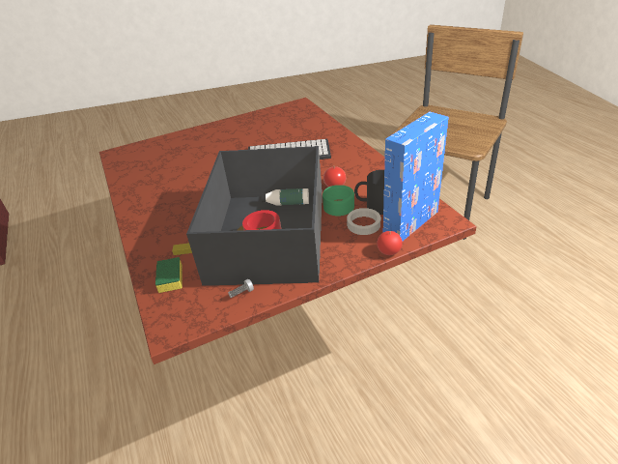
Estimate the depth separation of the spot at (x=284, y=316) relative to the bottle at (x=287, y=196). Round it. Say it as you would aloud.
fifty-five centimetres
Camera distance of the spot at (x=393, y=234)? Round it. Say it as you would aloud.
one hundred twenty-one centimetres
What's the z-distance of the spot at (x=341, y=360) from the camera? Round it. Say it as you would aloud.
one hundred seventy-seven centimetres
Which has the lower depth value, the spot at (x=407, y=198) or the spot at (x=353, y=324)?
the spot at (x=407, y=198)
